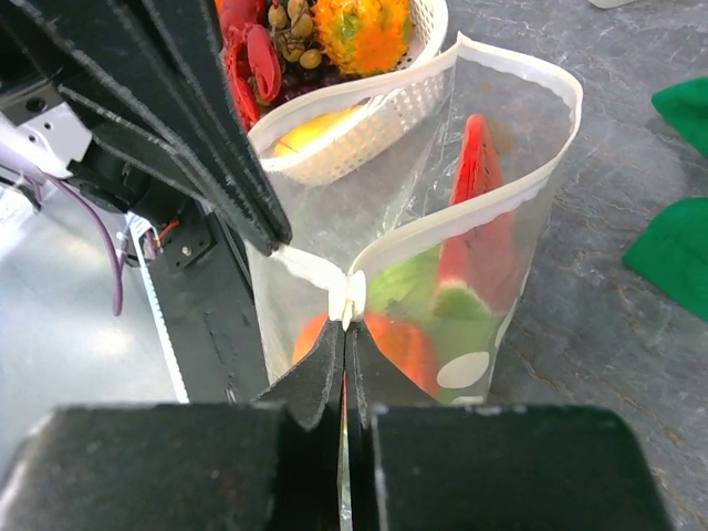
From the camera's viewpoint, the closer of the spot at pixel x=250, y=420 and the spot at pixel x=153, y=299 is the spot at pixel x=250, y=420.
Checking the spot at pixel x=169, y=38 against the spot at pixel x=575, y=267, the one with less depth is the spot at pixel x=169, y=38.
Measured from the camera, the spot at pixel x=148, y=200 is 51 centimetres away.
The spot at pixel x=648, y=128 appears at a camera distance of 35 centimetres.
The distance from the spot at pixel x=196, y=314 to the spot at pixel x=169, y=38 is 43 centimetres.
